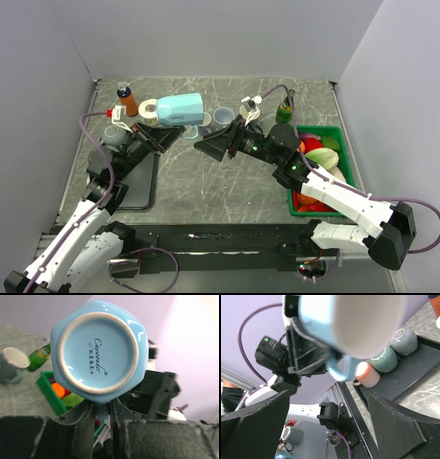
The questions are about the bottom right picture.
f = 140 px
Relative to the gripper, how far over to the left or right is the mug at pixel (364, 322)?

33 millimeters right

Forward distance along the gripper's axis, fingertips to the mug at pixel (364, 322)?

30 millimeters

